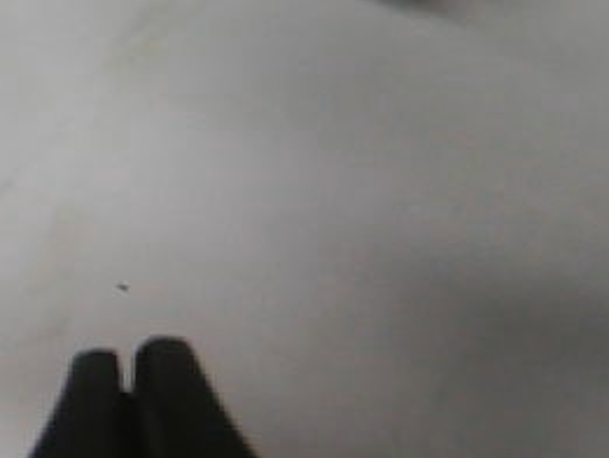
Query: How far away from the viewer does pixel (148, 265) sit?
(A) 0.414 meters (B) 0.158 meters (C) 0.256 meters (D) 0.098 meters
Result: (C) 0.256 meters
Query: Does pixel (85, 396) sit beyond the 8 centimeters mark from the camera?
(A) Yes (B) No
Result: (A) Yes
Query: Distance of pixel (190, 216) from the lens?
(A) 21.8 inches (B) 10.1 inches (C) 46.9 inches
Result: (B) 10.1 inches
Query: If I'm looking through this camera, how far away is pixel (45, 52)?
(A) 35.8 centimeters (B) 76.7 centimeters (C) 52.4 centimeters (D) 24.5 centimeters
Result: (D) 24.5 centimeters
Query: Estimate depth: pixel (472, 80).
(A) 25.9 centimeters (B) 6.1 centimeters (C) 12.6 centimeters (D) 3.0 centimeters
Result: (A) 25.9 centimeters
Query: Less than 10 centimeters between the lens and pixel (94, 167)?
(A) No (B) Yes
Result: (A) No
